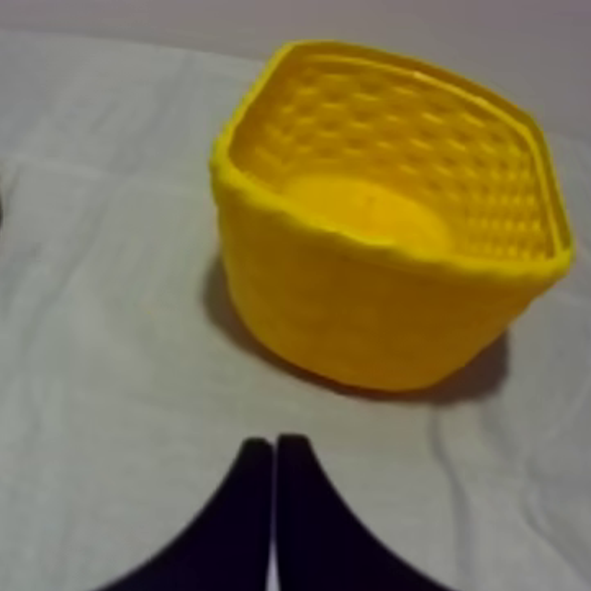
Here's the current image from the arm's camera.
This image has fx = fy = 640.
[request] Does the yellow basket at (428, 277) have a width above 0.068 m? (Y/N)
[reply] Y.
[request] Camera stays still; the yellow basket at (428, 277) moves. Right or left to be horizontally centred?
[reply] left
